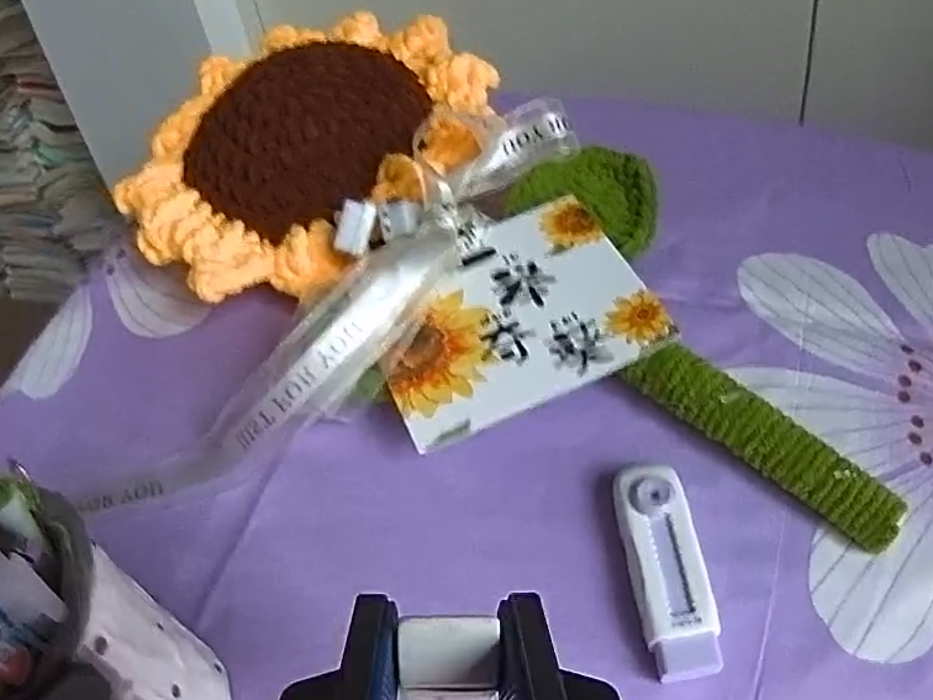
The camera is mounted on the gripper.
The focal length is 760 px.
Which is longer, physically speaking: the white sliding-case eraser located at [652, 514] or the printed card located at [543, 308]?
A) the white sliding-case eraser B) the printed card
B
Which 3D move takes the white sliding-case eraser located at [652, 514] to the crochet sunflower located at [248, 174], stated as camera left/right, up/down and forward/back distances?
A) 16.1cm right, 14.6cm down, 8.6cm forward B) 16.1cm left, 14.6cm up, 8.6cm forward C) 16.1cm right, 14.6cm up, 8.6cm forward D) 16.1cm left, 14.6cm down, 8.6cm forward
B
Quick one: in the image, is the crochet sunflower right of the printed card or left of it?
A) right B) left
B
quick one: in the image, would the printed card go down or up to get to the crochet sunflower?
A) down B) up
B
